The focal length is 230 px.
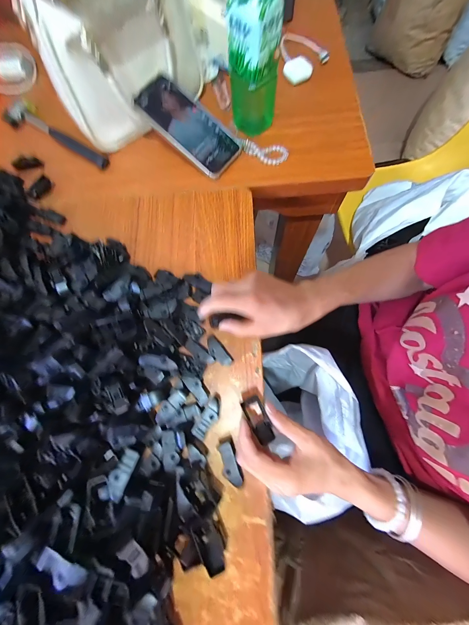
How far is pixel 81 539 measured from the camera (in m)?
0.233

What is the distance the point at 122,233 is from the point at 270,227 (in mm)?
497

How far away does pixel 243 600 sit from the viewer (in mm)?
250

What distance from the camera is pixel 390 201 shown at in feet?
1.847

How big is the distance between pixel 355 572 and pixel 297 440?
279 mm

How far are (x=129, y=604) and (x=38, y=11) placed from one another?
0.633 m

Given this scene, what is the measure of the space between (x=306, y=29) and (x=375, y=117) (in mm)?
1232

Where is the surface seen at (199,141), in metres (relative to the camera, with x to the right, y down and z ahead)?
(-0.056, -0.271, 0.372)

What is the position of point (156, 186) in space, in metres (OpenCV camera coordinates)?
(-0.134, -0.218, 0.405)

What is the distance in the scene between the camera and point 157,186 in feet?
1.329

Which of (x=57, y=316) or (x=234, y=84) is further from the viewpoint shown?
(x=234, y=84)

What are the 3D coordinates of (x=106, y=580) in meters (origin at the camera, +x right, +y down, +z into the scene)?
(-0.124, 0.259, 0.227)

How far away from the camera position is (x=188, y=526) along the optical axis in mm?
256

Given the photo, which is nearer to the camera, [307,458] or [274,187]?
[307,458]

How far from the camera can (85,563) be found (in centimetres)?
22.2

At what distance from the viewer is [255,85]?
0.334 metres

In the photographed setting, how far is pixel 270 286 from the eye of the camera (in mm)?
272

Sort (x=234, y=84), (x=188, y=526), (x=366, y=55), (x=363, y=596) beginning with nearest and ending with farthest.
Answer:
(x=188, y=526) → (x=363, y=596) → (x=234, y=84) → (x=366, y=55)

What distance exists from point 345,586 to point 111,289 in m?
0.512

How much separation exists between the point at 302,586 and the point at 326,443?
26.8cm

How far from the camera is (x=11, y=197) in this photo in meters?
0.388

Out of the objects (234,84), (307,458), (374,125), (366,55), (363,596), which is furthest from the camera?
(374,125)

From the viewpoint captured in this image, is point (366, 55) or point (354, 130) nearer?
point (354, 130)
